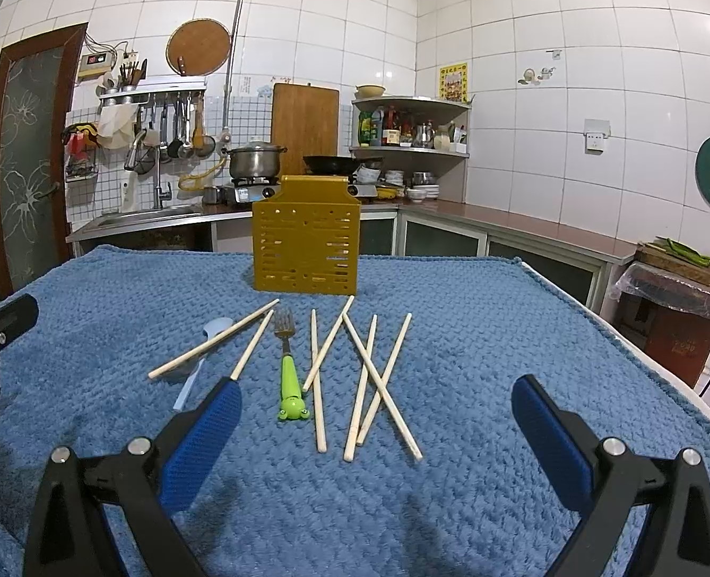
(1) Looking at this photo, is the blue knitted cloth at 481,332 farther from the camera than the green frog handle at 288,369?
Solution: Yes.
(2) Looking at this photo, is the yellow slotted utensil holder at 306,236 farther from the camera than the point at 114,243?
Solution: No.
(3) Looking at this photo, is the point at 204,77 farther from the camera than the light blue spoon at 188,388?
Solution: Yes.
(4) Looking at this photo, is the point at 443,197 farther from the camera than the point at 458,367?
Solution: Yes.
